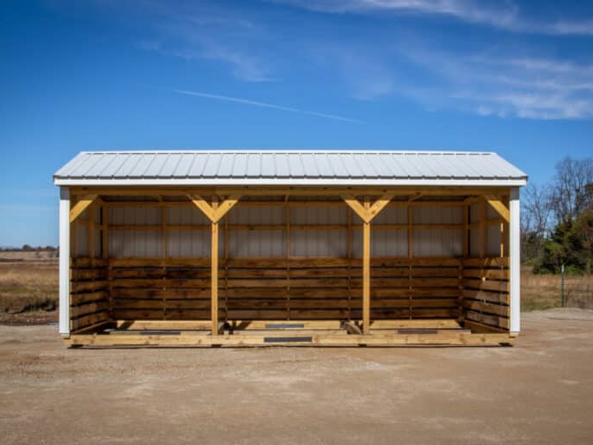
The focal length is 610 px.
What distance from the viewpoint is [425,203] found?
47.5ft

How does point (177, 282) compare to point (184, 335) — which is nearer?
point (184, 335)

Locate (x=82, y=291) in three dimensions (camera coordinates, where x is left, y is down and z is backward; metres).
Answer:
(4.39, 1.41, -12.40)

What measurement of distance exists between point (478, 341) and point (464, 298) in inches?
101

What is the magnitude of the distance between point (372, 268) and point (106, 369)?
694 centimetres

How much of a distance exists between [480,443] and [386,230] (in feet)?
29.9

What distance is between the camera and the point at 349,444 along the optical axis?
18.2 feet

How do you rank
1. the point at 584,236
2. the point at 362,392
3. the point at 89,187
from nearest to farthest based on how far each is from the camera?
1. the point at 362,392
2. the point at 89,187
3. the point at 584,236

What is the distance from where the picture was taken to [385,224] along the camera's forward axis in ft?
47.4

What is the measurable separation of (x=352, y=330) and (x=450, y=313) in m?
3.05

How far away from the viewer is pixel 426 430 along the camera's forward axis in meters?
6.04

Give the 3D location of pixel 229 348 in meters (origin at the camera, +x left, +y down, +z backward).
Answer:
(1.27, 2.40, -11.53)

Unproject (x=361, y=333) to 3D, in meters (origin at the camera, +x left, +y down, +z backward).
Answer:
(-1.33, 2.27, -12.47)

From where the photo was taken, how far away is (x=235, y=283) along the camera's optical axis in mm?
14079

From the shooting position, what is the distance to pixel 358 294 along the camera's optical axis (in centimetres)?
1421

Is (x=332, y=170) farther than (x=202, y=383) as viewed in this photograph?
Yes

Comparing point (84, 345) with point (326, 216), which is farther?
point (326, 216)

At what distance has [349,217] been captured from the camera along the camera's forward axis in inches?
562

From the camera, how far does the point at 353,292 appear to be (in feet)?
46.6

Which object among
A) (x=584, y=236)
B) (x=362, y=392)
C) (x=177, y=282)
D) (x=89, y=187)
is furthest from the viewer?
(x=584, y=236)

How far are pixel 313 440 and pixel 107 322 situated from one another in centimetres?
910

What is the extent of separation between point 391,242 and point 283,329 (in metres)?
3.30

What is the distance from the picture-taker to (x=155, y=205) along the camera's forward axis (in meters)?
14.2
